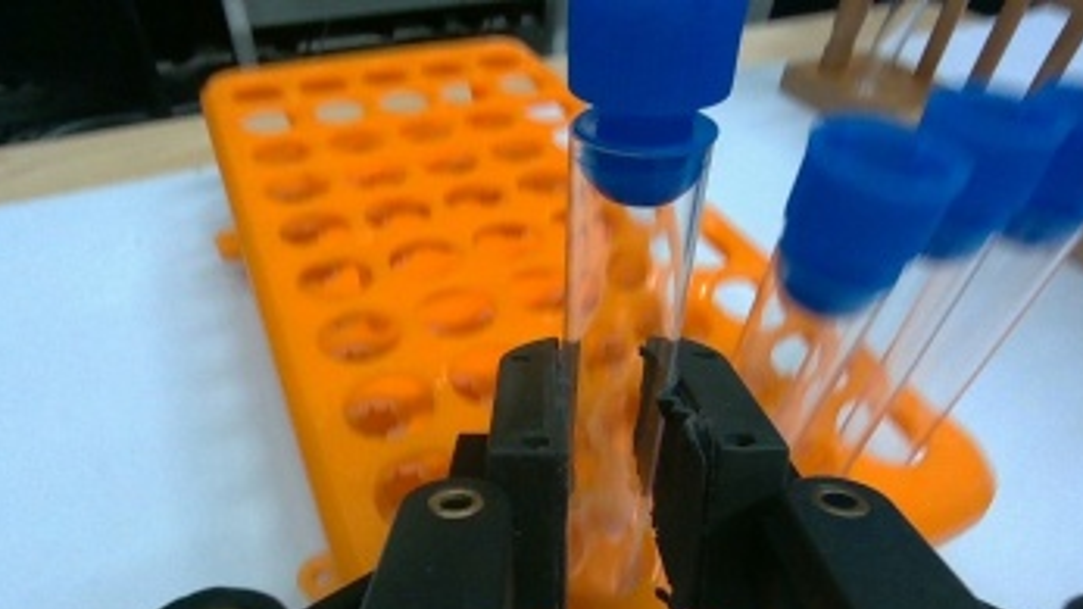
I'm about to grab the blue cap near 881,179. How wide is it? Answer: 1.5 centimeters
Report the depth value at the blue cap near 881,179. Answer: 6.9 centimeters
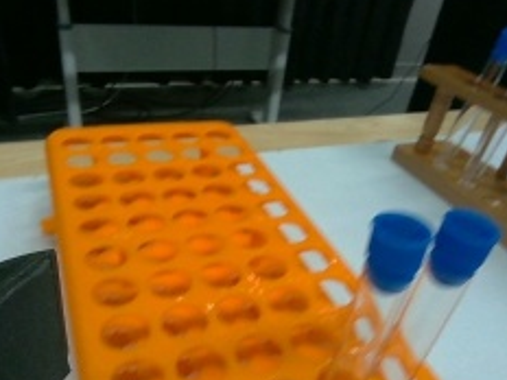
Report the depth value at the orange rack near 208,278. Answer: 21.1 centimeters
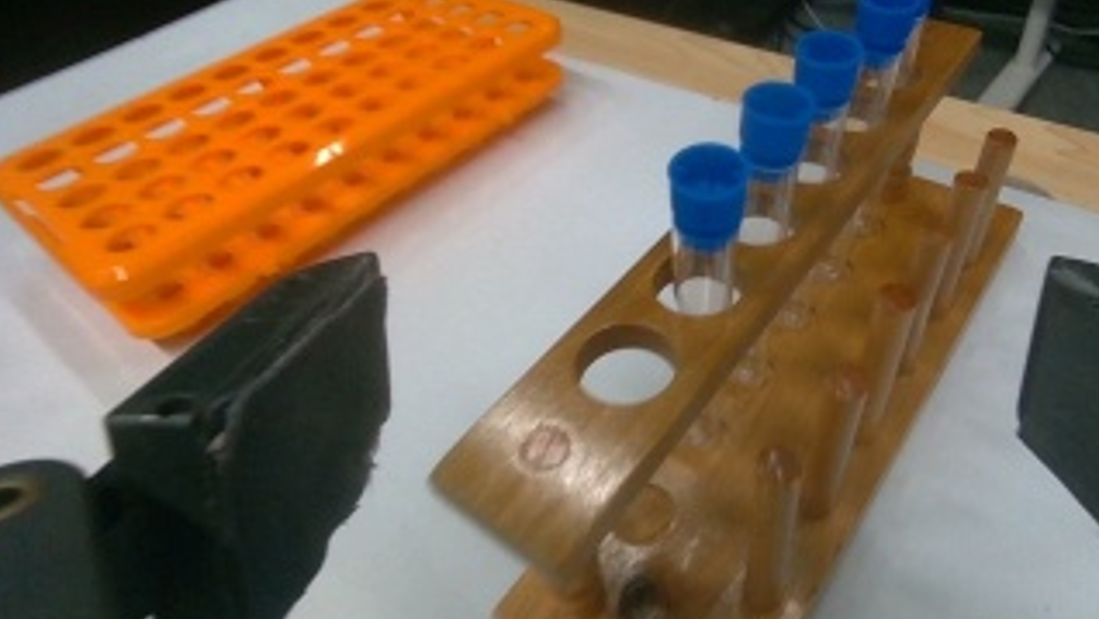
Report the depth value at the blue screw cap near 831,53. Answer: 19.1 centimeters
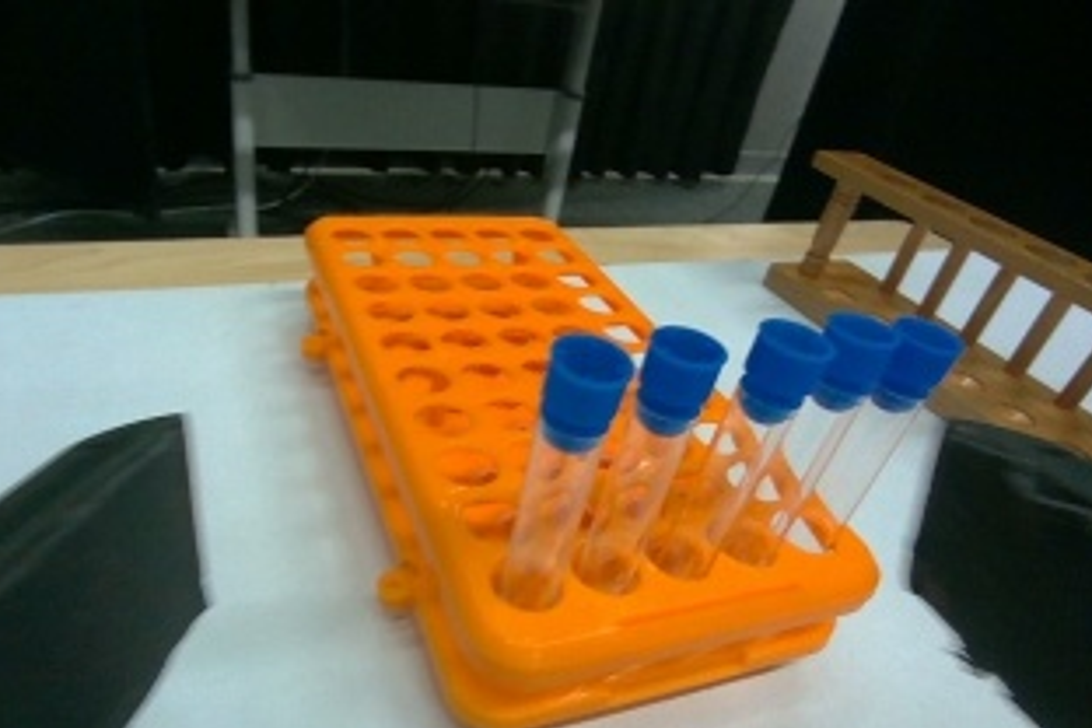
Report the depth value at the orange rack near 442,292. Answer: 30.7 centimeters
